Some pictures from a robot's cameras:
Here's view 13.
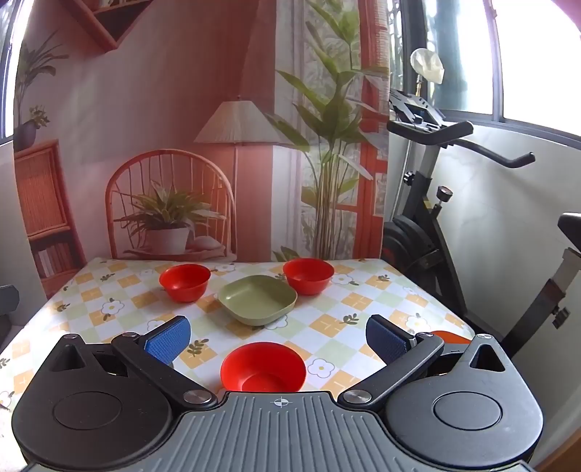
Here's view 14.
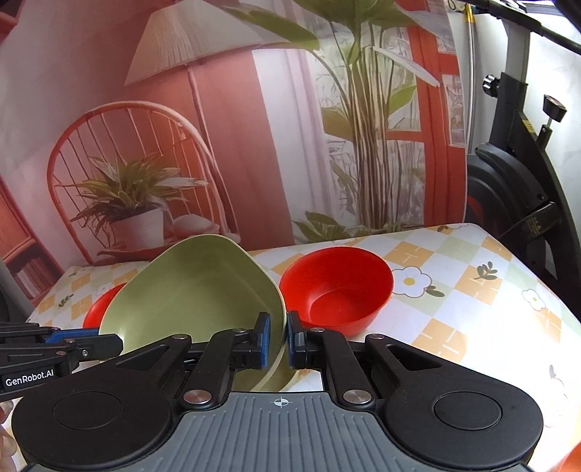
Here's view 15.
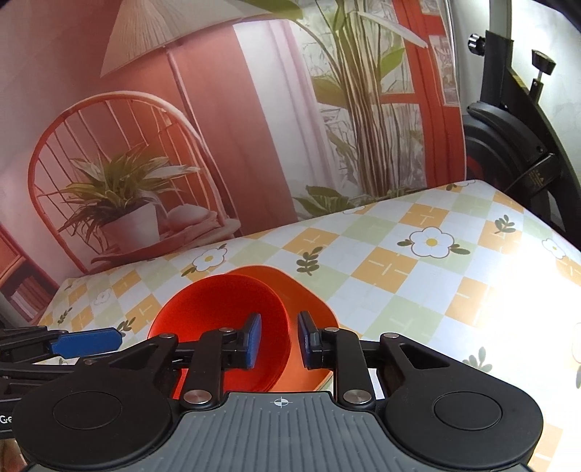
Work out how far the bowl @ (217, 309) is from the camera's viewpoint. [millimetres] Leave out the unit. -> 197
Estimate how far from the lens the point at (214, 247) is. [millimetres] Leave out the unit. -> 437
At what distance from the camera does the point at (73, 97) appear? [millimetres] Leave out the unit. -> 307
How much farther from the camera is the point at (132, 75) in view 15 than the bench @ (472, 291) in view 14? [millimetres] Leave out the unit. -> 52
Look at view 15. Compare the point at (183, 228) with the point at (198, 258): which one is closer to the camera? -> point at (198, 258)
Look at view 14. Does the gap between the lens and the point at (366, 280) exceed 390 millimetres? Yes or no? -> No.
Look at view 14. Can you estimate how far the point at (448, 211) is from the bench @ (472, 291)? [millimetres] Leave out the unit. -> 309
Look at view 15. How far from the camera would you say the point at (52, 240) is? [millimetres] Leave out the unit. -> 476
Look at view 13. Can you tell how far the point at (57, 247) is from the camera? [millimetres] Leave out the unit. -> 711
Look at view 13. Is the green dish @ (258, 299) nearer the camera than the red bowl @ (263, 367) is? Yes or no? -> No.
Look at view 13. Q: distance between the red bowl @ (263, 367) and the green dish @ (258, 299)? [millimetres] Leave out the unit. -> 209
